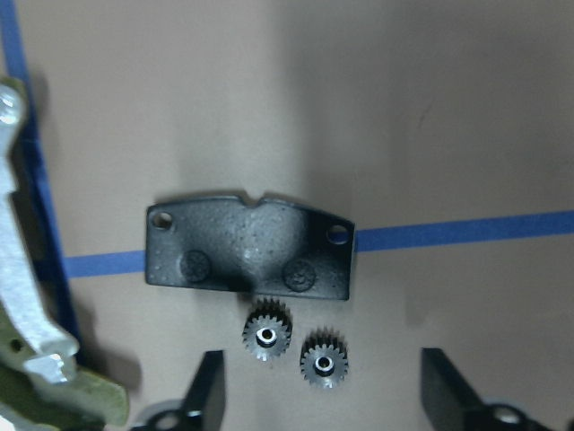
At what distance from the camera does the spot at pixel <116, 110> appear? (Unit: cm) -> Approximately 18.5 cm
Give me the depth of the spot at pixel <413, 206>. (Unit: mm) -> Approximately 184 mm
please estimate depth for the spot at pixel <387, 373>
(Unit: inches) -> Approximately 7.8 in
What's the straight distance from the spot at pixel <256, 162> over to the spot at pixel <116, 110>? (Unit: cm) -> Approximately 6.6 cm
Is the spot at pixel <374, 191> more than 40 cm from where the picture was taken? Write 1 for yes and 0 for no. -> 0
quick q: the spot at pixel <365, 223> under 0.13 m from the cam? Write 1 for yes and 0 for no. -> 0
